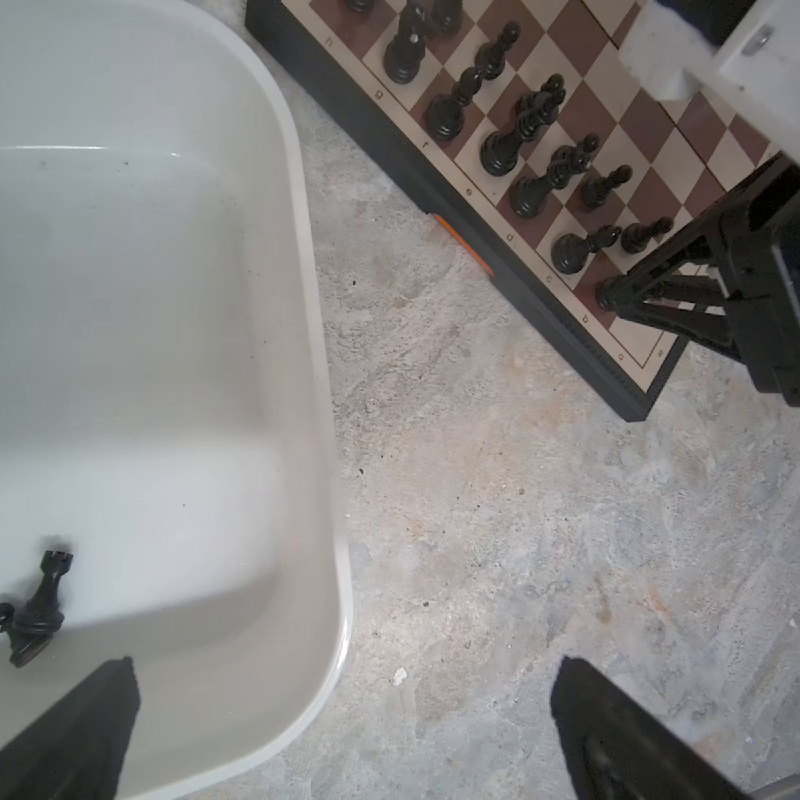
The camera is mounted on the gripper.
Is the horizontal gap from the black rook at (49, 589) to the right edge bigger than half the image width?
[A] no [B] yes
B
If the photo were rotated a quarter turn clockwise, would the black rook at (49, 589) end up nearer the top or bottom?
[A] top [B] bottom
A
